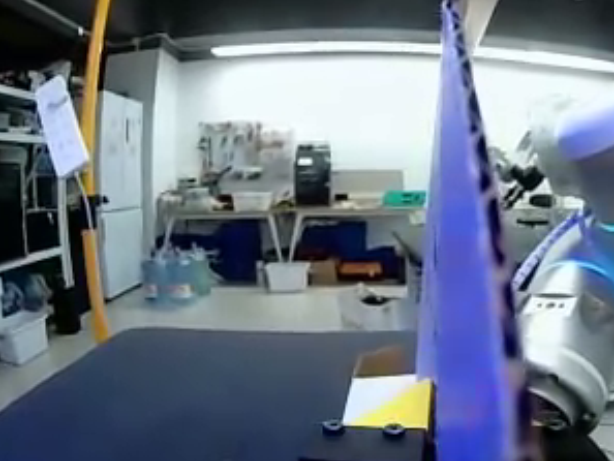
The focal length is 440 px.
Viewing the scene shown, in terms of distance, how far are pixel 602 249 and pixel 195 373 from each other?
52.7 centimetres

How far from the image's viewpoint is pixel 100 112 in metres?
3.77

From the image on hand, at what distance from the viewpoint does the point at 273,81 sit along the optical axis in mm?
4858

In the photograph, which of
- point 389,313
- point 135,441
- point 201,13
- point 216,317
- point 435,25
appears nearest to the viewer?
point 135,441

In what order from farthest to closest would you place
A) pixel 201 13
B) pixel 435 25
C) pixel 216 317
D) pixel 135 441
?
pixel 201 13 → pixel 435 25 → pixel 216 317 → pixel 135 441

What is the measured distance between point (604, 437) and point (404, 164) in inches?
145.10

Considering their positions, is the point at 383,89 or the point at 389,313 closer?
the point at 389,313

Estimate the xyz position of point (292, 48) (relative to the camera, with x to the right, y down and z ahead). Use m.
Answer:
(-0.269, -2.103, 4.849)

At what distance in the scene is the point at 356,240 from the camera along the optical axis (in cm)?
440.7

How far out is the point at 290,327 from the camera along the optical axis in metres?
3.12

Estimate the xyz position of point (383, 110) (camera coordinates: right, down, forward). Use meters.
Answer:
(0.805, -1.326, 4.652)

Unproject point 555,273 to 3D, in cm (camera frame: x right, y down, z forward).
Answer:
(20.1, 3.7, 31.5)

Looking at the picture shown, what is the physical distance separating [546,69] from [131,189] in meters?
5.01

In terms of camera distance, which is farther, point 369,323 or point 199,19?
point 199,19

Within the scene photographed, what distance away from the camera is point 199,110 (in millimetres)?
5032

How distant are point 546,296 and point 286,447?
28.2cm

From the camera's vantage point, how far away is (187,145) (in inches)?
199.50

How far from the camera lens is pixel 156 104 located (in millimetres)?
4657

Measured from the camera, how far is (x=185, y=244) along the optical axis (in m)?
4.76

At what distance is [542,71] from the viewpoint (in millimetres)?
4510

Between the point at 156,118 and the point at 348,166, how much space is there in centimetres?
228.3

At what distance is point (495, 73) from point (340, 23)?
1.93 meters
